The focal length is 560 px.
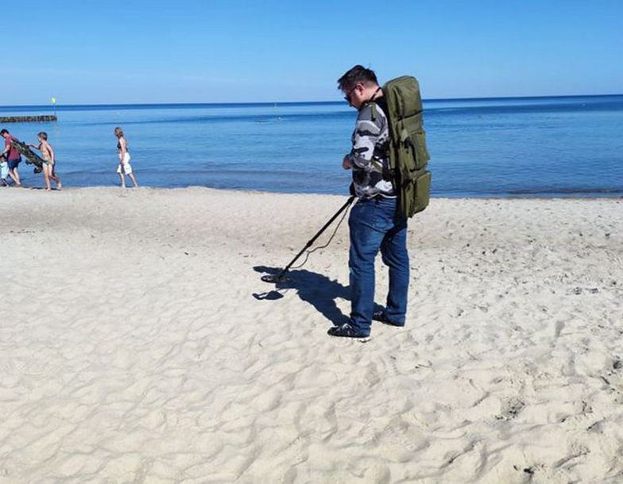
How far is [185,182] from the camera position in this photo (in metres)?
21.3

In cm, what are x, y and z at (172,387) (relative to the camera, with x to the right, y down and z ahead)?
(-107, 113, 432)

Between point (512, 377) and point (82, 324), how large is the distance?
13.1ft

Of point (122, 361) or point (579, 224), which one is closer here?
point (122, 361)

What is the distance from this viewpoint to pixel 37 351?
4.95 m

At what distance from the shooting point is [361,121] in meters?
4.19

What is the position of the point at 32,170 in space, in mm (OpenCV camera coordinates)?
(-11770, -2997, 23531)

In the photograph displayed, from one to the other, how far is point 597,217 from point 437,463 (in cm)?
855

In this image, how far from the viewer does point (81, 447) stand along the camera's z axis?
3633mm

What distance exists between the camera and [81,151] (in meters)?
34.1

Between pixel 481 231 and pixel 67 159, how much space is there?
1013 inches

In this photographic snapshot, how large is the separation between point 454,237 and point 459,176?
485 inches

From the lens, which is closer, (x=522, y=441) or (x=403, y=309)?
(x=522, y=441)

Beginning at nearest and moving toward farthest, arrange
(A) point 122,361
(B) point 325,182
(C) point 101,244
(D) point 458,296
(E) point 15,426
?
(E) point 15,426 → (A) point 122,361 → (D) point 458,296 → (C) point 101,244 → (B) point 325,182

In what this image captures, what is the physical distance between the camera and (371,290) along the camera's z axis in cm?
463

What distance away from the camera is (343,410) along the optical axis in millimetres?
3812

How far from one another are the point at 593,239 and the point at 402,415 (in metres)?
6.23

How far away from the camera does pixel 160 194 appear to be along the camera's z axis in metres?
15.2

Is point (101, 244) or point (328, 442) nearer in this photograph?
point (328, 442)

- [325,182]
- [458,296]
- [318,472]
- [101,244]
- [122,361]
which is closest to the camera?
[318,472]

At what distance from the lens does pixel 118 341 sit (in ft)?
16.9

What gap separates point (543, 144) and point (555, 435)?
31916 millimetres

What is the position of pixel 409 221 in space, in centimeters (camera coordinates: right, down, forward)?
(185, -38, 1055)
